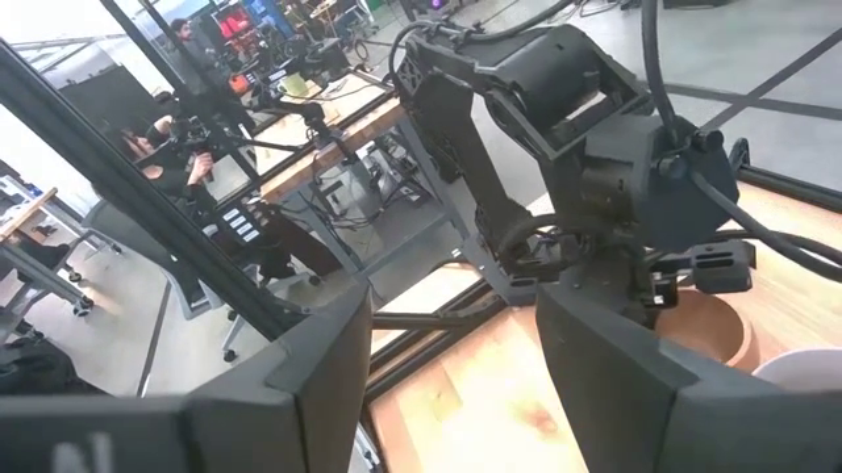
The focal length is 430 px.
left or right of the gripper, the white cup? right
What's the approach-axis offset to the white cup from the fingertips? approx. 14.1 cm
